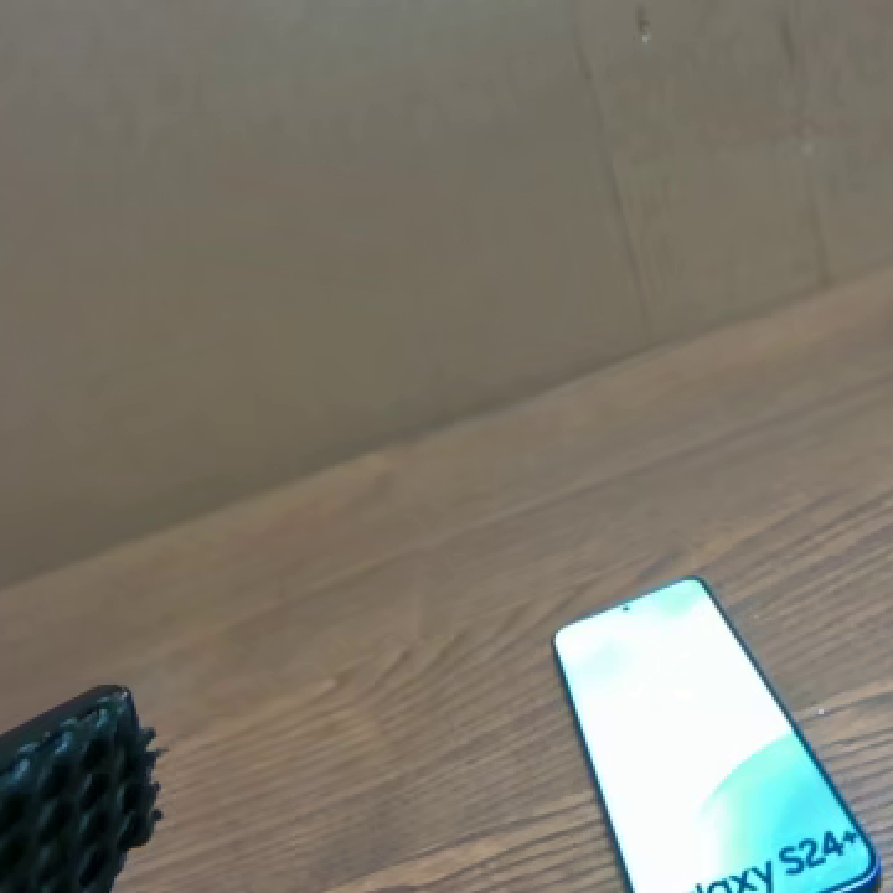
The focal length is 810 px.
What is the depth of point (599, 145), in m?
0.581
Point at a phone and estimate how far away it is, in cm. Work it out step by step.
Position in the image: (728, 817)
Edge pixels: (604, 799), (795, 728)
Size in pixels = √((795 - 604)² + (799 - 728)²) = 204 px
Physical size ≈ 7.5 cm
Distance = focal length · physical size / size in pixels = 810 · 7.5 / 204 = 29.8 cm
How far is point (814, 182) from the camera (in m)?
0.612
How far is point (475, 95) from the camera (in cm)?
55.7
